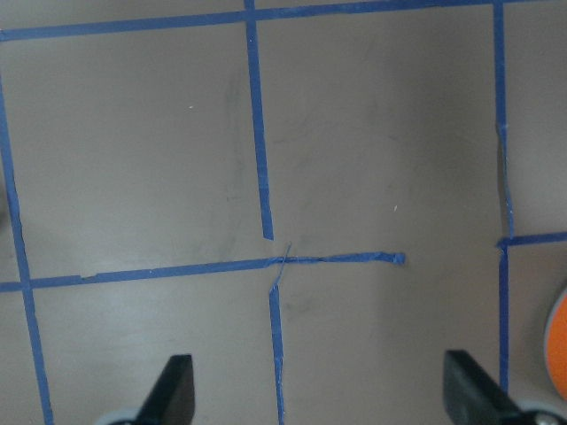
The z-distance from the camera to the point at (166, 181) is 0.396 m.
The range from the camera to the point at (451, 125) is 0.398 m.
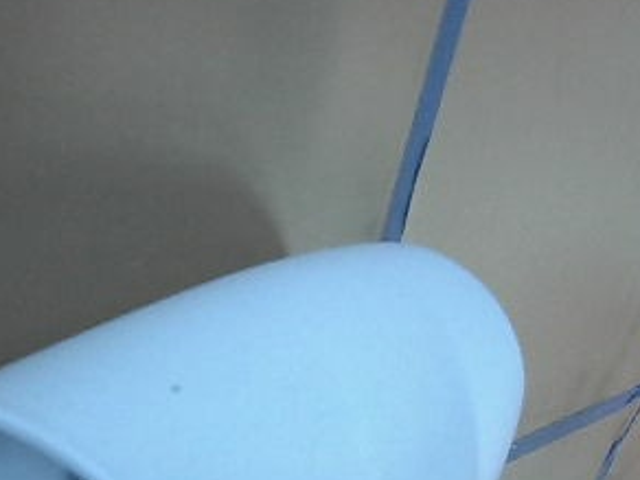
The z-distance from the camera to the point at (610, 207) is 0.354 m.
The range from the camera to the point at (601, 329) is 0.395 m.
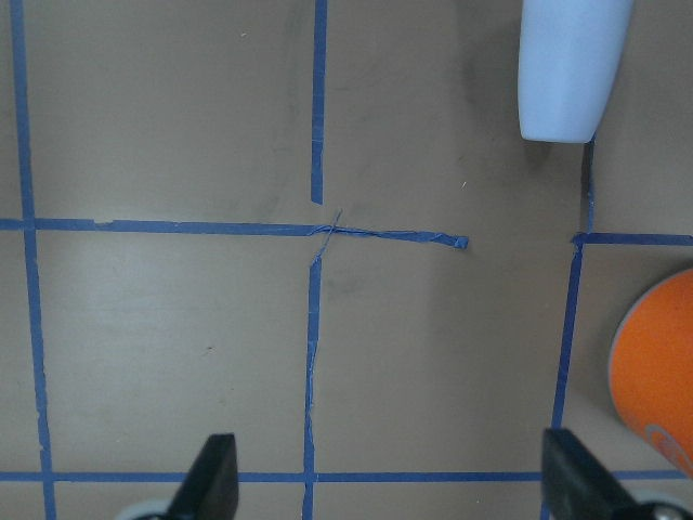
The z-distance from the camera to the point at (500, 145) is 0.431 m.
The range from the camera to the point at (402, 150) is 0.427 m.
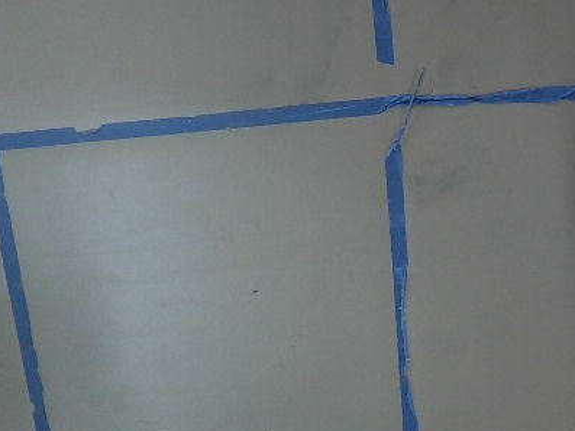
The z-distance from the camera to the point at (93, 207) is 0.418 m.
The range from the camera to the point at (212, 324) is 0.430 m.
